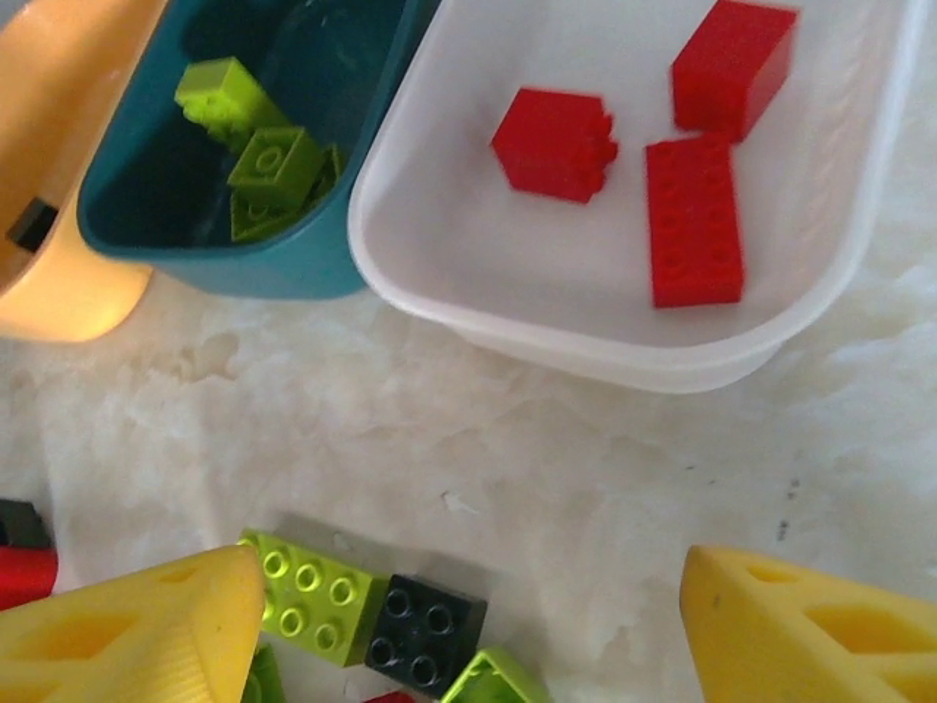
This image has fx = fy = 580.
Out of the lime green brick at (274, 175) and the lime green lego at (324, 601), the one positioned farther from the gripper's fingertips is the lime green brick.
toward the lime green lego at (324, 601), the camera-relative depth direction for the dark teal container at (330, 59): closer
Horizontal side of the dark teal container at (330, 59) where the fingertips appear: right
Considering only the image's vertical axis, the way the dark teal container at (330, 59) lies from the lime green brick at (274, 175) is up.
